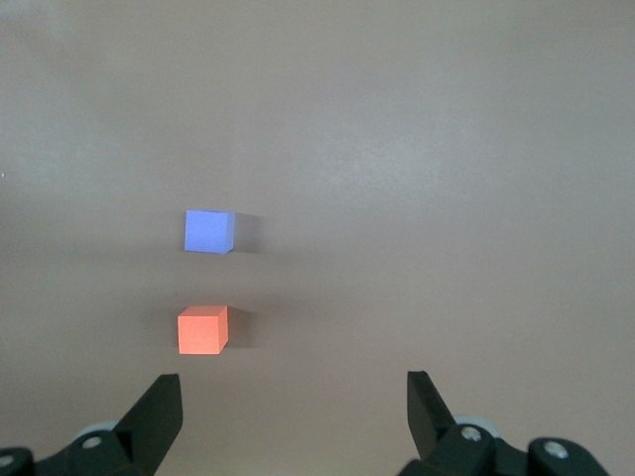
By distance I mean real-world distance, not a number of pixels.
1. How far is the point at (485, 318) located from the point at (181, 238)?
52.0 centimetres
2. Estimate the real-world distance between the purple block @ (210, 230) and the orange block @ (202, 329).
15.4 centimetres
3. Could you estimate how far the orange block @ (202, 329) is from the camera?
58.3 centimetres
